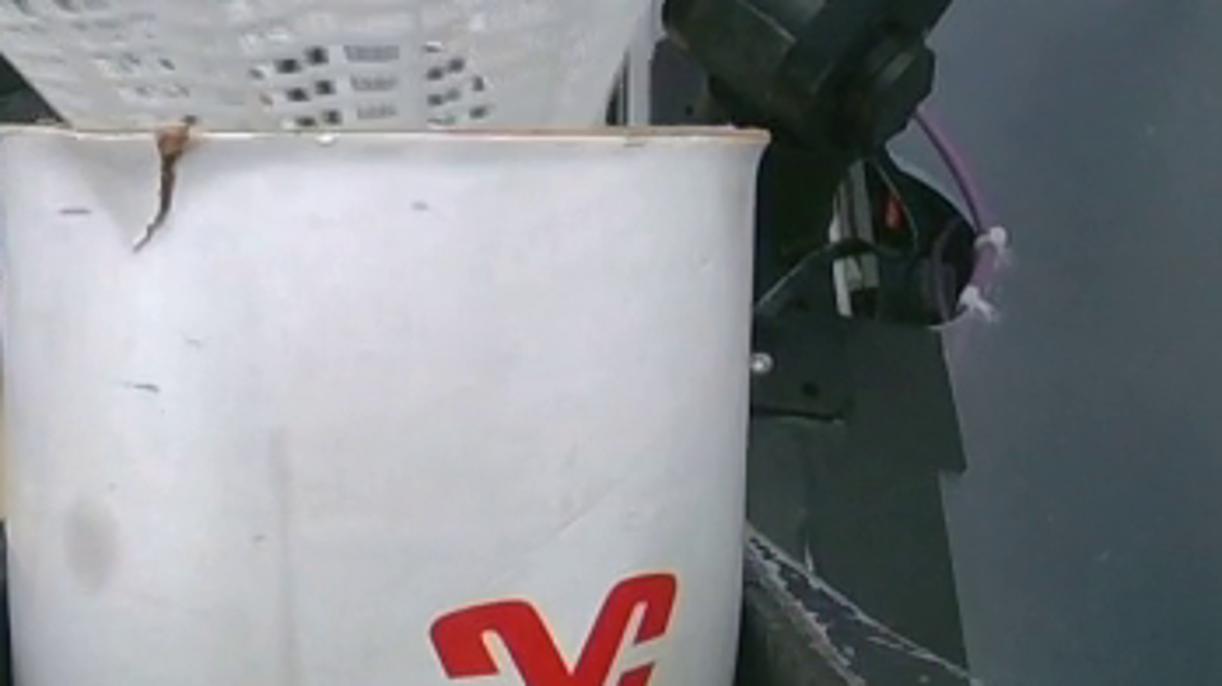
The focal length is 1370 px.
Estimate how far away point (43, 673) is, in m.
0.101
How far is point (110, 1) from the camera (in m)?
0.100
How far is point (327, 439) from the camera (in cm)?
8.7
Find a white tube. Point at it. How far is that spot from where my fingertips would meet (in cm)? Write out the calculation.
Where the fingertips would meet: pixel (387, 548), depth ≈ 14.8 cm
White tube: pixel (376, 407), depth ≈ 8.7 cm
Ahead = object depth - fingertip depth = 8.7 - 14.8 = -6.1 cm
Right of the fingertips ≈ 0.3 cm
Down from the fingertips ≈ -1.9 cm
Distance = √(ahead² + right² + down²) = √((-6.1)² + 0.3² + (-1.9)²) = 6.4 cm
